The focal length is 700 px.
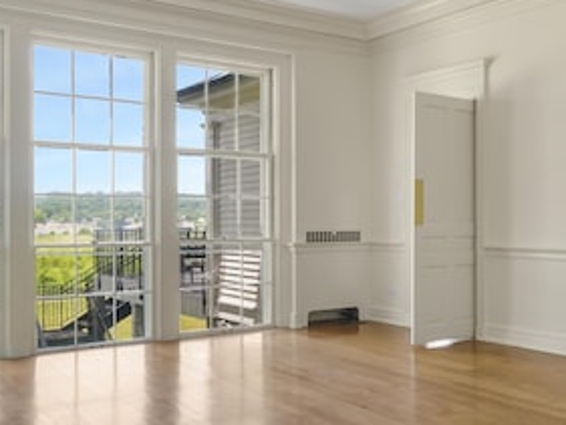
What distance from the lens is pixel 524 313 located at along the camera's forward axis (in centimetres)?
594

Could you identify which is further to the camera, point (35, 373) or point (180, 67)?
point (180, 67)

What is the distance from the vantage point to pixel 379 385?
476 centimetres

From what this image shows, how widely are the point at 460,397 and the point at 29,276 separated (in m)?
3.88

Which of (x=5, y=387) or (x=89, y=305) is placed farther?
(x=89, y=305)

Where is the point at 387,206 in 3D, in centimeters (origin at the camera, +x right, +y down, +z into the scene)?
(116, -7, 772)

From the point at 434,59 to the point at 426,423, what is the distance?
4.30 meters

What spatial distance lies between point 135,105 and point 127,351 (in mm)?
2290

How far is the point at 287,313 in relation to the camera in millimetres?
7614

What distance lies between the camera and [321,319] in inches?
306

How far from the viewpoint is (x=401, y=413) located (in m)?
4.04

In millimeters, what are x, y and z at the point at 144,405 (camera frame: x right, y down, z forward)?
(-823, 1189, 4555)

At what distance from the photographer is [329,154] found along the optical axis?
25.7ft

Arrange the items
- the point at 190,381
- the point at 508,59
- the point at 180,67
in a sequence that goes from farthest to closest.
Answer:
the point at 180,67 → the point at 508,59 → the point at 190,381

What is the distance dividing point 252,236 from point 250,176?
2.10 ft

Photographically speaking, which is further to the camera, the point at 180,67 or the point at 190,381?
the point at 180,67

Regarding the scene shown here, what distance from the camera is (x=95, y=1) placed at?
263 inches

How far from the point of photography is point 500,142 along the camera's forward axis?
6.20 metres

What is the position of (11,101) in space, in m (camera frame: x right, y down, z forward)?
(-2.20, -0.92, 6.45)

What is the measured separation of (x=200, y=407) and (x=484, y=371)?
6.75ft

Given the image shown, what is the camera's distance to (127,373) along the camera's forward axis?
555 centimetres

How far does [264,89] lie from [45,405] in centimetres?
416

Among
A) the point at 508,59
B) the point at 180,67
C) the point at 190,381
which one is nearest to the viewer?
the point at 190,381
